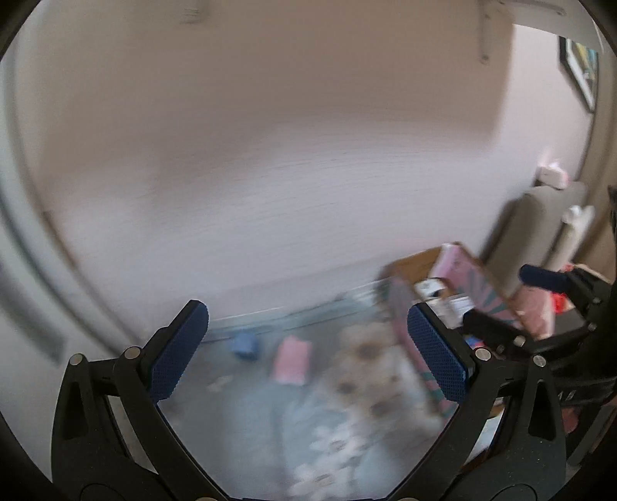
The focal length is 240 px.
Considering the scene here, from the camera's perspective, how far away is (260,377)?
0.352 m

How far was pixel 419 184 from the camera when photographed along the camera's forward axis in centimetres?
32.7

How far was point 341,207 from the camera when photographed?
31.3 cm

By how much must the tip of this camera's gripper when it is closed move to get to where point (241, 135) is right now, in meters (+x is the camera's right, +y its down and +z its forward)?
(-0.068, -0.148, 0.087)

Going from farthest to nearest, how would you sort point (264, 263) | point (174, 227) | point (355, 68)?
point (264, 263)
point (174, 227)
point (355, 68)

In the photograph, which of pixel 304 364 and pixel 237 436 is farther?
pixel 304 364

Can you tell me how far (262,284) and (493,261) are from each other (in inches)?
24.63

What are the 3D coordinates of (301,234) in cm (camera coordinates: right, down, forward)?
(-1.0, -1.6, 32.3)

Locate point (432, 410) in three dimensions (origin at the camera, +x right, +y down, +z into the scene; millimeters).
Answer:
(211, 281, 291)

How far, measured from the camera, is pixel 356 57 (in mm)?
193

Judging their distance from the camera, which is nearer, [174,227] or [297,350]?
[174,227]

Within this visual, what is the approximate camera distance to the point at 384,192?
317 mm

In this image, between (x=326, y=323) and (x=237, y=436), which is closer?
(x=237, y=436)

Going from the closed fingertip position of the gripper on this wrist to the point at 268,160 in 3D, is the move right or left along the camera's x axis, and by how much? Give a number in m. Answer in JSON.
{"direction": "left", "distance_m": 0.044}

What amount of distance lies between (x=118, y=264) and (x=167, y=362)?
290 millimetres

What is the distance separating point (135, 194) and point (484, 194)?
1.953 ft

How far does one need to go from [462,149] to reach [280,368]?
47.4cm

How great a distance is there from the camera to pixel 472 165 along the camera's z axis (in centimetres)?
33.3

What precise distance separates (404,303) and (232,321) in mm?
312

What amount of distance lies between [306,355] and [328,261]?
17.1 centimetres

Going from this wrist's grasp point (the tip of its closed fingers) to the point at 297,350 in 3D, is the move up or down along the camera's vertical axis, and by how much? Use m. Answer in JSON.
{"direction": "down", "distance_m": 0.149}

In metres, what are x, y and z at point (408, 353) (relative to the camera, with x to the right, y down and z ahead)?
(0.184, 0.199, 0.380)

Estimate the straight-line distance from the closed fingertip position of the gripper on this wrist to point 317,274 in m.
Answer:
0.253

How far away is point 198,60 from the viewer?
6.18 inches

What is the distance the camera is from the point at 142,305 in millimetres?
316

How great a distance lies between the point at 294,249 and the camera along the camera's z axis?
0.335 m

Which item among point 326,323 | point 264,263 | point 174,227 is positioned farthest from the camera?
point 326,323
